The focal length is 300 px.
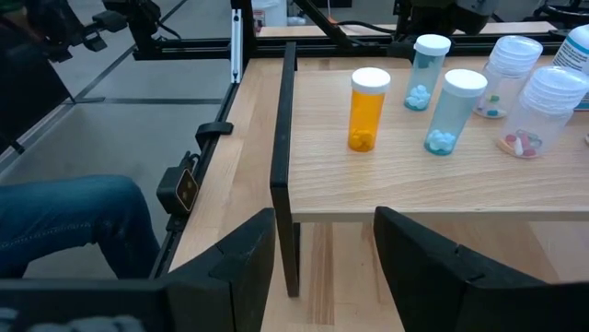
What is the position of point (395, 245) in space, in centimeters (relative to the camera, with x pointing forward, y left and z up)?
(8.7, -2.9, -2.3)

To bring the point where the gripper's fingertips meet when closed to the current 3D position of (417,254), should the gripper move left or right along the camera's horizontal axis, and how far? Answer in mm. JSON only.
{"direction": "right", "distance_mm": 20}

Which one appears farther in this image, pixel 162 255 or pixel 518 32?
pixel 518 32

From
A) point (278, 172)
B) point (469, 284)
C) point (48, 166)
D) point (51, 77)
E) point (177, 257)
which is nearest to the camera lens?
point (469, 284)

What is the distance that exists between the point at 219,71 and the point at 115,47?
1.208 meters

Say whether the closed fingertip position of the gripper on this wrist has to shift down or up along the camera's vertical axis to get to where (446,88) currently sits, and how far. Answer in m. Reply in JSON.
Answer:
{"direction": "up", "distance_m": 0.072}

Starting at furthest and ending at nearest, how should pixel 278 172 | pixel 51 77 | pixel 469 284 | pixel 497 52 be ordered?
pixel 51 77
pixel 497 52
pixel 278 172
pixel 469 284

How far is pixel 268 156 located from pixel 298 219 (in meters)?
0.257

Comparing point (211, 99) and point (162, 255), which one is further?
point (211, 99)

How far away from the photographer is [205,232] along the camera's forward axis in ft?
1.186

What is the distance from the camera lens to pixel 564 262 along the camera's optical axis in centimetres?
31.5

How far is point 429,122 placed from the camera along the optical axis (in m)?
0.265

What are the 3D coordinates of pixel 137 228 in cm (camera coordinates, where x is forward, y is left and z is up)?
(70.9, 38.0, -14.6)

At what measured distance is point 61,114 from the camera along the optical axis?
6.497ft

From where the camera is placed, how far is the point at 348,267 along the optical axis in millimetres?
323

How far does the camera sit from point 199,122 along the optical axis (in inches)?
72.95

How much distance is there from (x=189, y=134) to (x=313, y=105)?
162.9 centimetres

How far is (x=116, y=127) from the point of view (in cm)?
185.4

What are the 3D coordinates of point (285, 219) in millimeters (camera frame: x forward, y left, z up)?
(203, 7, -35)

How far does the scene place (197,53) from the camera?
690mm

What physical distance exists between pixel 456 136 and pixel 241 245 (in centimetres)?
20.6

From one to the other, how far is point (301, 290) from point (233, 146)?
25.2cm

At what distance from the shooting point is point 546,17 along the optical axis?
252.0 cm

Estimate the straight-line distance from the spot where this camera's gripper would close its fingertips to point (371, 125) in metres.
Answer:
0.133

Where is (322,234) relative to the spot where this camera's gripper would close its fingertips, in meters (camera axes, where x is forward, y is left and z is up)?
(0.244, -0.020, -0.061)

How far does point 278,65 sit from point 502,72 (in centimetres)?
49.6
